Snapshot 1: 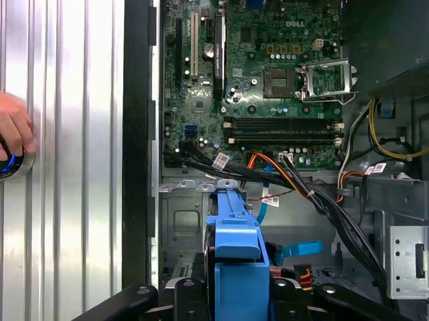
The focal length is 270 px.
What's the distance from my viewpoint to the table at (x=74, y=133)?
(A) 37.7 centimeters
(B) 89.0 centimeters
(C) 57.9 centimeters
A
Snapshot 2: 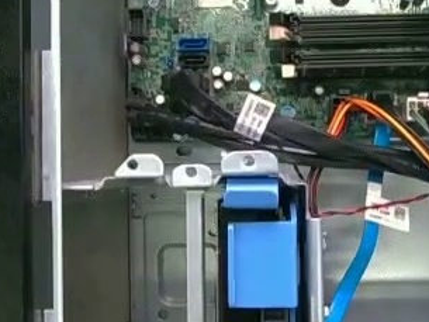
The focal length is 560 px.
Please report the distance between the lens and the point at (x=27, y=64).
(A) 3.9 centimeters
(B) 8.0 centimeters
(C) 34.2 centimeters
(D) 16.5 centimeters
D
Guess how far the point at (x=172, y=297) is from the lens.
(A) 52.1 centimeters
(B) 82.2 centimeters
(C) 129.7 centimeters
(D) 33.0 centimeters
D
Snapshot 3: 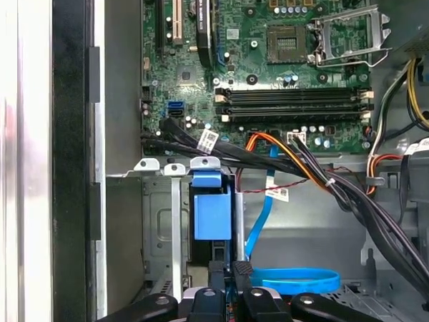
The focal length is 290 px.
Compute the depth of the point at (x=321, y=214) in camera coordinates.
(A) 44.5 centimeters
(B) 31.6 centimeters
B
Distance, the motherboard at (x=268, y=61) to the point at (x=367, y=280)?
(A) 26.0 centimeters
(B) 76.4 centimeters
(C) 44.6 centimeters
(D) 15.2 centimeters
A
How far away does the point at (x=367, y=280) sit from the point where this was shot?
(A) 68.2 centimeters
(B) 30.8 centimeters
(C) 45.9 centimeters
B
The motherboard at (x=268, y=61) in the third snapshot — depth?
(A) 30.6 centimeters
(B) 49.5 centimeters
A
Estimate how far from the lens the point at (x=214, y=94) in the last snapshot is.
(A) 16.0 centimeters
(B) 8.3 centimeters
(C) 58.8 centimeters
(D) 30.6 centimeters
D
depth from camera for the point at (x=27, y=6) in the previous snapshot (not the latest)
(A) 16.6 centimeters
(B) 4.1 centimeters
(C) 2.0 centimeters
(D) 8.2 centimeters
A
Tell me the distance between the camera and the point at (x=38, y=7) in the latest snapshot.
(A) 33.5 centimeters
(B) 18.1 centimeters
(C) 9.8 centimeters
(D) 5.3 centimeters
A
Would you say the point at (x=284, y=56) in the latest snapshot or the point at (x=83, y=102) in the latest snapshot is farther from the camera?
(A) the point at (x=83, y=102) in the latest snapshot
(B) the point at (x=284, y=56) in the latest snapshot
B
